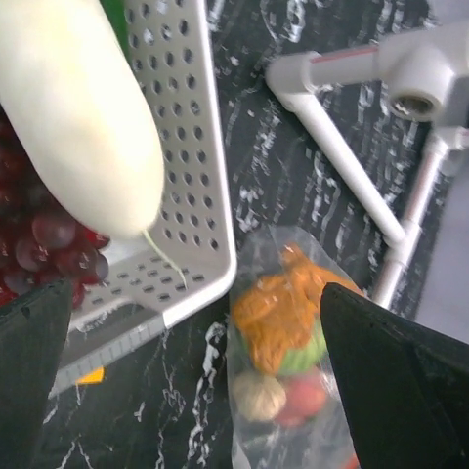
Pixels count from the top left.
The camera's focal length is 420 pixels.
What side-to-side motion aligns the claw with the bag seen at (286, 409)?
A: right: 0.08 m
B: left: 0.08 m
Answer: A
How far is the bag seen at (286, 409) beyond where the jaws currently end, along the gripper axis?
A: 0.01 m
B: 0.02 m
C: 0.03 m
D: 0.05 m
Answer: D
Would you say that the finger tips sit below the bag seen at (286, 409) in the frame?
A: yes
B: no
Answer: B
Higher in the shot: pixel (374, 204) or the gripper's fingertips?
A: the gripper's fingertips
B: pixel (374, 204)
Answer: B
